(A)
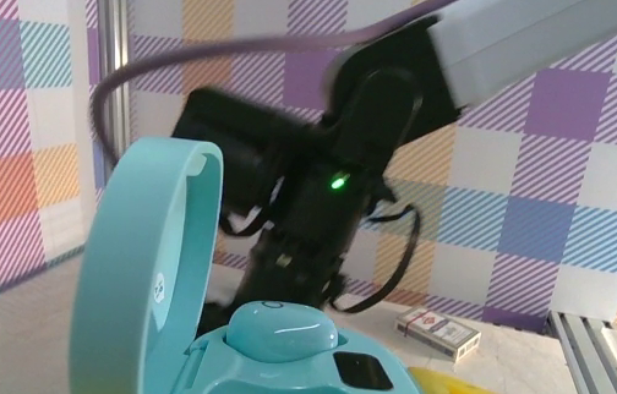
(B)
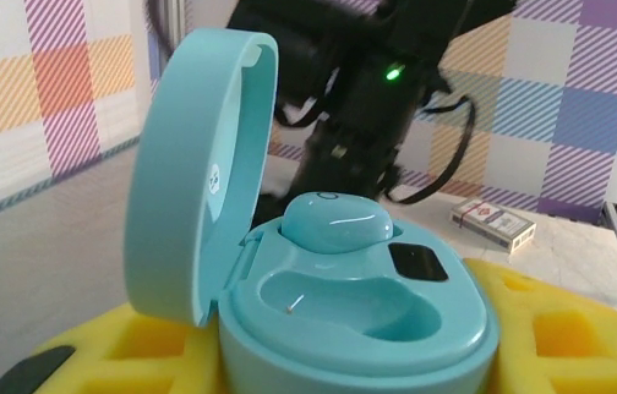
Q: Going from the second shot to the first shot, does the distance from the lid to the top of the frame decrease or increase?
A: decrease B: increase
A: B
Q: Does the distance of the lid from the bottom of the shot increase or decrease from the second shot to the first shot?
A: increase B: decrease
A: B
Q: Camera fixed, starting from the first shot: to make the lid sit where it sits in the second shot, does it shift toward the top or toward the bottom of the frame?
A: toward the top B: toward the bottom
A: A
